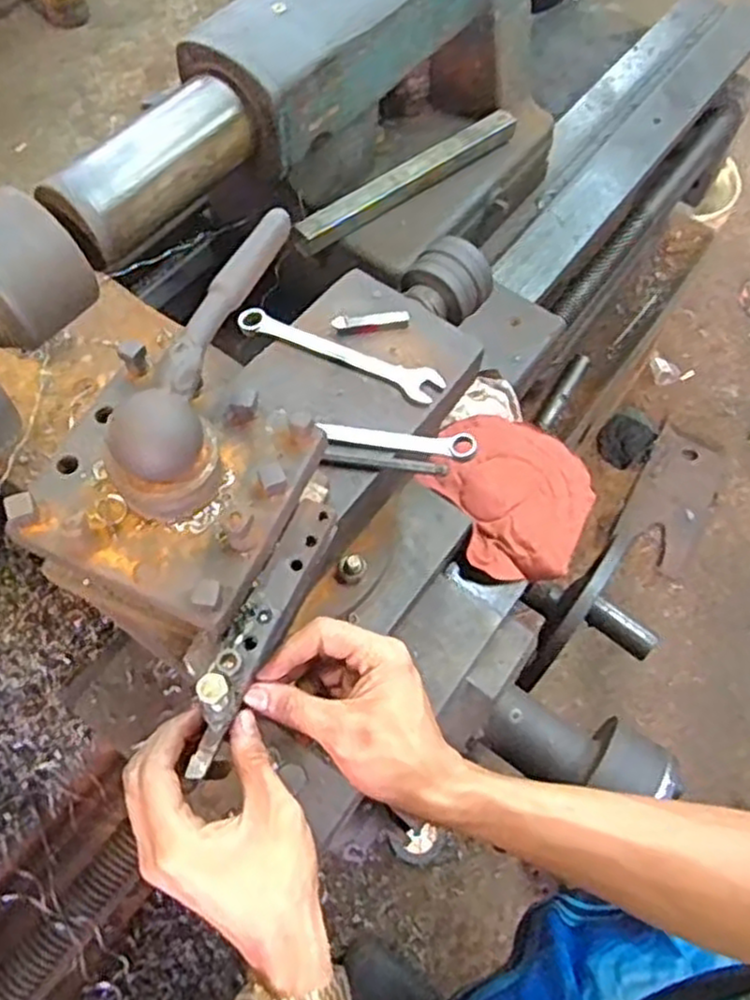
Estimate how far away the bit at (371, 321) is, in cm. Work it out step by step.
Opposite edges: (331, 326), (410, 319)
True size across the view ≈ 6.4 cm
Size in the image = √((410 − 331)² + (326 − 319)²) = 79 px
Focal length ≈ 750 px
Distance from the camera = focal length × true size ÷ size in the image = 750 × 6.4 ÷ 79 = 60.8 cm
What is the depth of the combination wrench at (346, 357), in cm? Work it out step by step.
Opposite edges: (236, 319), (443, 390)
True size across the view ≈ 17.2 cm
Size in the image = √((443 − 236)² + (390 − 319)²) = 219 px
Distance from the camera = focal length × true size ÷ size in the image = 750 × 17.2 ÷ 219 = 58.9 cm
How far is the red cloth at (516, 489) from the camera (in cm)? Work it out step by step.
Opposite edges: (416, 479), (592, 479)
True size across the view ≈ 16.4 cm
Size in the image = 592 − 416 = 176 px
Distance from the camera = focal length × true size ÷ size in the image = 750 × 16.4 ÷ 176 = 69.9 cm
